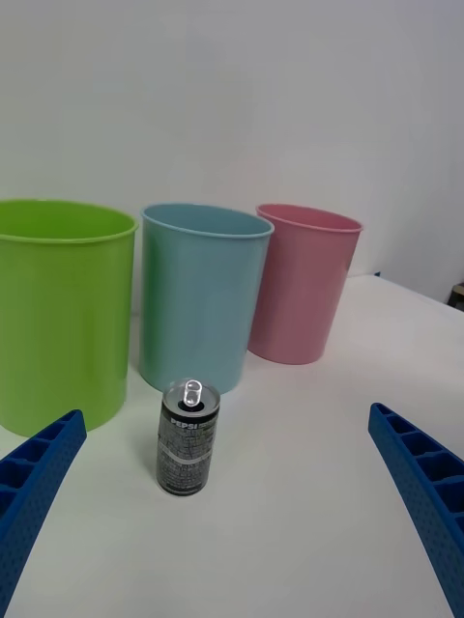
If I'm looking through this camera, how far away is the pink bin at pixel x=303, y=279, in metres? Around 0.546 m
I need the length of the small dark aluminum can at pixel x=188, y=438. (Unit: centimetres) Around 11.4 cm
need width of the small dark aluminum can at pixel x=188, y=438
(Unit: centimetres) Around 5.1 cm
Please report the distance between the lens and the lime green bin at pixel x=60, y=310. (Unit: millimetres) Around 345 mm
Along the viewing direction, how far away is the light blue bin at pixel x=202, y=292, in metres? Around 0.436 m
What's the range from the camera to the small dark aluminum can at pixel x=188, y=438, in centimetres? Around 33.0 cm
